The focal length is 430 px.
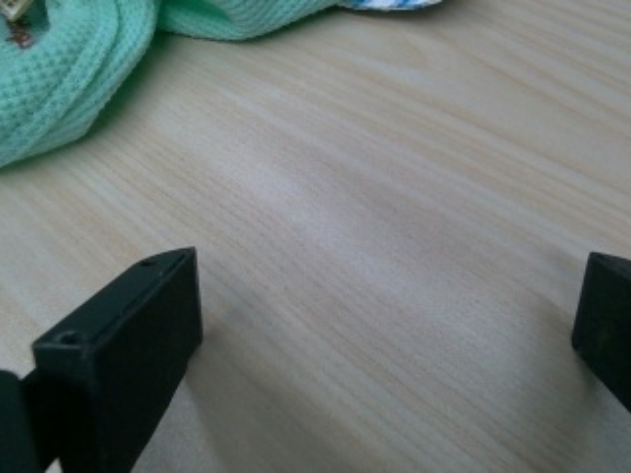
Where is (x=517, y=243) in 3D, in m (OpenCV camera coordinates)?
(0.053, 0.002, 0.109)

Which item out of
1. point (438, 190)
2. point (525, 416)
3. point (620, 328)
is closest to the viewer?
point (620, 328)

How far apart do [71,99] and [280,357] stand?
3.54 inches

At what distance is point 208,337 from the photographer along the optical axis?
0.338 ft

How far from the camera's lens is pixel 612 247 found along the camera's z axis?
10.7cm

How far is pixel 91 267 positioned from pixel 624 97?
16.6cm

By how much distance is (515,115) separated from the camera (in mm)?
129

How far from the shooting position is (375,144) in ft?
0.415

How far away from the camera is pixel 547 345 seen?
96 millimetres

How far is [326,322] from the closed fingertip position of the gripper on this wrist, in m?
0.022

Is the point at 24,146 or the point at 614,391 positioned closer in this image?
the point at 614,391

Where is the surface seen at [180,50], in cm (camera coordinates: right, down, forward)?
(-4.6, -6.4, 15.1)

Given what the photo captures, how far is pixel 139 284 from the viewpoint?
0.071 metres

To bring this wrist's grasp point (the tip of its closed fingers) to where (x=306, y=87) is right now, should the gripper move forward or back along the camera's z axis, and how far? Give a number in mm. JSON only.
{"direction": "forward", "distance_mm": 28}

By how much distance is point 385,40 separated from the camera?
0.148 m

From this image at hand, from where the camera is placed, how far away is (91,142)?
133 mm

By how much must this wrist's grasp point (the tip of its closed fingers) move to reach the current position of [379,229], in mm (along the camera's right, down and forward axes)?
(1, -8, 2)

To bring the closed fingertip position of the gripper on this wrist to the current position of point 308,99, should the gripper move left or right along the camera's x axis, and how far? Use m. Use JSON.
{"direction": "left", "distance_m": 0.019}

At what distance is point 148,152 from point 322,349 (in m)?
0.078

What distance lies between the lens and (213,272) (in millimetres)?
111

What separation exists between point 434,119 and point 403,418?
87 millimetres

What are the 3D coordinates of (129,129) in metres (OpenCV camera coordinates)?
(-0.057, -0.033, 0.135)

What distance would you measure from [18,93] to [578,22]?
180 mm

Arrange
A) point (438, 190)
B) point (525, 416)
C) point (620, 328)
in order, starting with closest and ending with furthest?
1. point (620, 328)
2. point (525, 416)
3. point (438, 190)

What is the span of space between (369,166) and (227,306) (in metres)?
0.055

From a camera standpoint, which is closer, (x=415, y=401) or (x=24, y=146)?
(x=415, y=401)

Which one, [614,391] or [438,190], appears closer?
[614,391]
